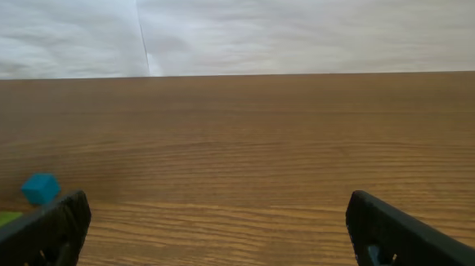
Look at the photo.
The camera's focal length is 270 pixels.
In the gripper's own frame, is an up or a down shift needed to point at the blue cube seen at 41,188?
down

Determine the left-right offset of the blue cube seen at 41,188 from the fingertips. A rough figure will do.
215 mm left

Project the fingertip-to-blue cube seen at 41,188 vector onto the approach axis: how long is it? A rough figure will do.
167 mm

